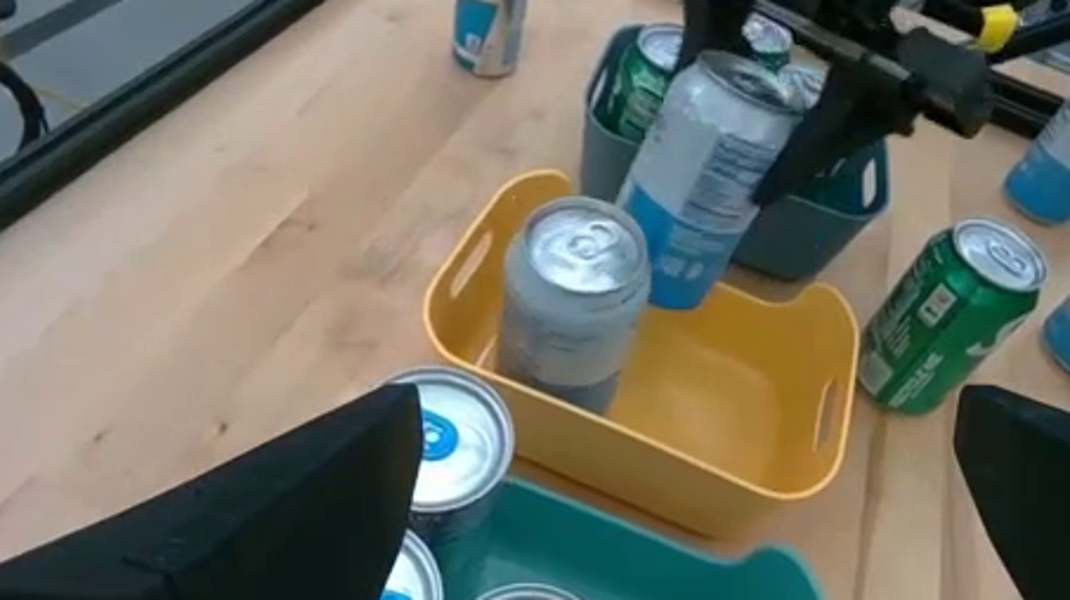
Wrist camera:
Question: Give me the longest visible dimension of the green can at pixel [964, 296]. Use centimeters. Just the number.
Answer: 12.7

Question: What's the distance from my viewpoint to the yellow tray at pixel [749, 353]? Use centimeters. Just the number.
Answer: 46.4

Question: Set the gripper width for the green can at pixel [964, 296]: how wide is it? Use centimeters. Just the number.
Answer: 6.2

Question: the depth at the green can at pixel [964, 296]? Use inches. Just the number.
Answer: 15.8

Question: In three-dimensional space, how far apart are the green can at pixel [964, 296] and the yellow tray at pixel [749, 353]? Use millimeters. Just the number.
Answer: 126

